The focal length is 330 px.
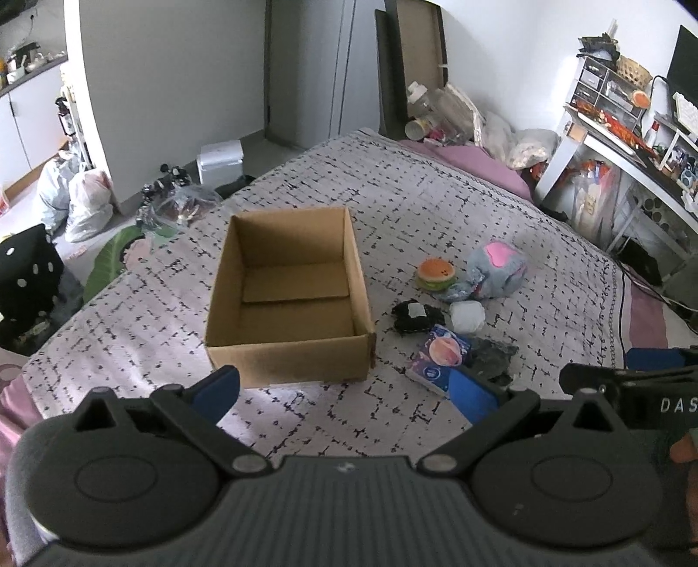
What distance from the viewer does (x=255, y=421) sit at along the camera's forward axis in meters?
0.320

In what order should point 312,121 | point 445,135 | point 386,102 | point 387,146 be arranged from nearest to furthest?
point 387,146 < point 386,102 < point 445,135 < point 312,121

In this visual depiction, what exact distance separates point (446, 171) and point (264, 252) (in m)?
0.460

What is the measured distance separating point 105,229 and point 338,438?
1.374 meters

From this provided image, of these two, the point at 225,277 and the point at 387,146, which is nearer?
the point at 225,277

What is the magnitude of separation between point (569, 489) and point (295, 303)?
391mm

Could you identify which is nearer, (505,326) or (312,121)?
(505,326)

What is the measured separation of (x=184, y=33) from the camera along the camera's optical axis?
0.902 m

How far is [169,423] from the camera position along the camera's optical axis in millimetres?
72

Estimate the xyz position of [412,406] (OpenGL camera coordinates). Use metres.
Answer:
(0.075, -0.129, -0.344)

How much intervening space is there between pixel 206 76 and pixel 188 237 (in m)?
1.171

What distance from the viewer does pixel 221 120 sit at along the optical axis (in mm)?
1373

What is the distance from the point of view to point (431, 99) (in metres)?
0.791

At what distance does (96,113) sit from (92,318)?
1.030m

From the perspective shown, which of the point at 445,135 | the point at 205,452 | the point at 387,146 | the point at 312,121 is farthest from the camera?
the point at 312,121

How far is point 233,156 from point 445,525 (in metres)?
1.472

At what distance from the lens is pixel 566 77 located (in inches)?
27.25

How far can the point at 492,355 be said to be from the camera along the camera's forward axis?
1.151 feet

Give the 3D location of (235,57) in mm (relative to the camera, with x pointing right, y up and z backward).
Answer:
(-524, 1120, -1195)

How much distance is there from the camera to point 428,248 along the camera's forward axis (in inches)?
20.34

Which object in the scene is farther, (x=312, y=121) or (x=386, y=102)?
(x=312, y=121)

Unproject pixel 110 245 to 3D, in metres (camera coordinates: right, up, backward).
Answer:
(-0.949, 0.187, -1.057)

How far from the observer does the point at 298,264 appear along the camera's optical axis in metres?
0.458
